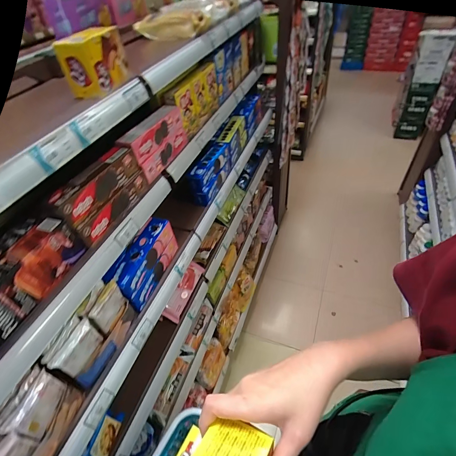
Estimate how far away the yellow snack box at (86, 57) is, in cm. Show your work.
Edges: (80, 31), (105, 95)
True span ≈ 12.2 cm
Apparent span = √((105 − 80)² + (95 − 31)²) = 69 px
Focal length ≈ 290 px
Depth = focal length × true span / apparent span = 290 × 12.2 / 69 = 51.3 cm
